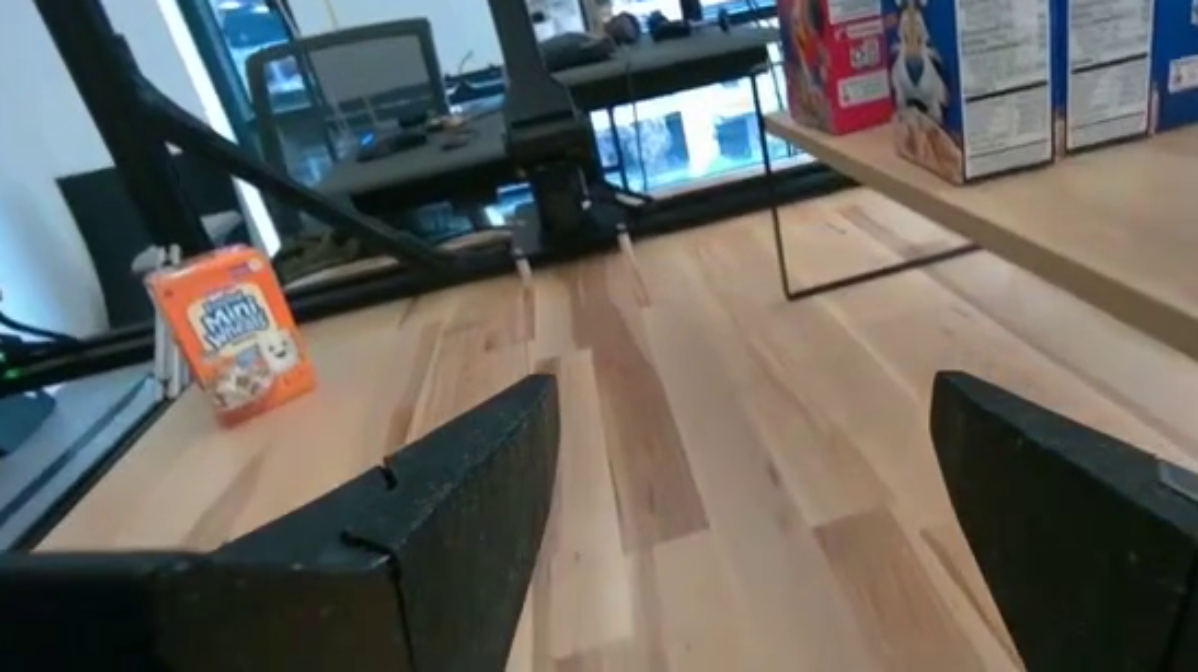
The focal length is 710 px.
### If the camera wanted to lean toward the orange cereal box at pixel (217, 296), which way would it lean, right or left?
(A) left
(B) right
A

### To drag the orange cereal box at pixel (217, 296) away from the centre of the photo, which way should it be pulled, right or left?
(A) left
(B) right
A

